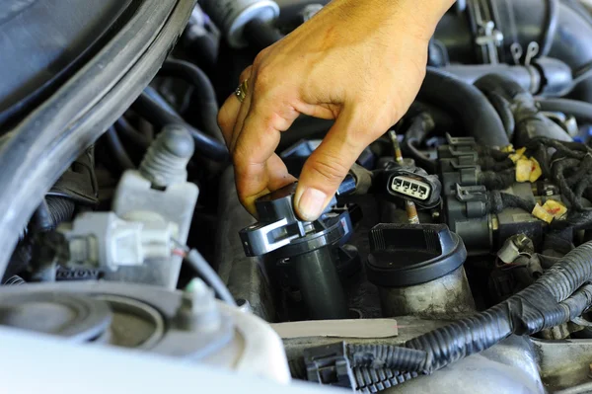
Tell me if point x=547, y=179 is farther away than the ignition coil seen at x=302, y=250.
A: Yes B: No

A: Yes

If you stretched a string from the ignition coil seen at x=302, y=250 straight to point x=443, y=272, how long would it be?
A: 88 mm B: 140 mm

A: 88 mm

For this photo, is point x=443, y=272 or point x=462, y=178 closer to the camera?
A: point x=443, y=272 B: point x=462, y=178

A: point x=443, y=272

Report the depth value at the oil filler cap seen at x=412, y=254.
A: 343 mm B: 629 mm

B: 629 mm

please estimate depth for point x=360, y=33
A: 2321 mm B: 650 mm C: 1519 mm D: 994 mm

B: 650 mm

